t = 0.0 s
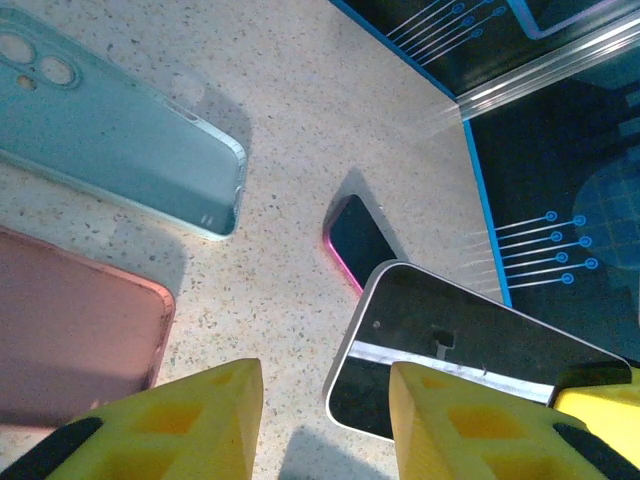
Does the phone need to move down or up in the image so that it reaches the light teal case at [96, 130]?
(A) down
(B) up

(B) up

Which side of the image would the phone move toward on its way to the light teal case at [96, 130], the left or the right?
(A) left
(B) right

(A) left

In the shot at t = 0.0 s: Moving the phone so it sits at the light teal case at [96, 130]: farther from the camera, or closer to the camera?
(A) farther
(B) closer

(B) closer

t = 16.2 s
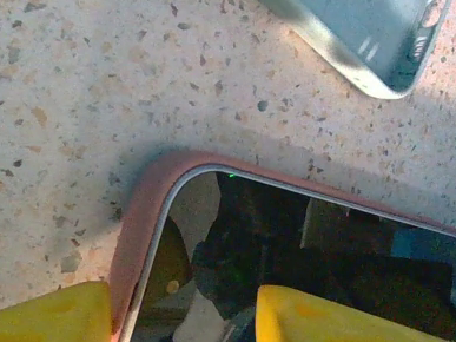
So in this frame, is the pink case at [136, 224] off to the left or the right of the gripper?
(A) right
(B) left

(B) left

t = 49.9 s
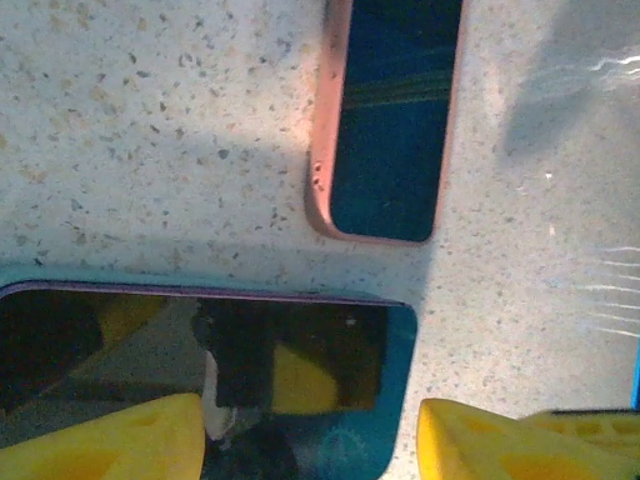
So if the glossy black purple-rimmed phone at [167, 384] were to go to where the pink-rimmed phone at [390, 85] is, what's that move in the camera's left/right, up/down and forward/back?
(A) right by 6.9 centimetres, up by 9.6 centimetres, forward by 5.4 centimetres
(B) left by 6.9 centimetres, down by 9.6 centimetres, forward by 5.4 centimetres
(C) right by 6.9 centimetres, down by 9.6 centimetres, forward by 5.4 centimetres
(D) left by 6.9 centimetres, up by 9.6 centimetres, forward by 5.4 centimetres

(A) right by 6.9 centimetres, up by 9.6 centimetres, forward by 5.4 centimetres

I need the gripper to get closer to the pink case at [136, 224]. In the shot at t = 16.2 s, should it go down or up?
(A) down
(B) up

(B) up

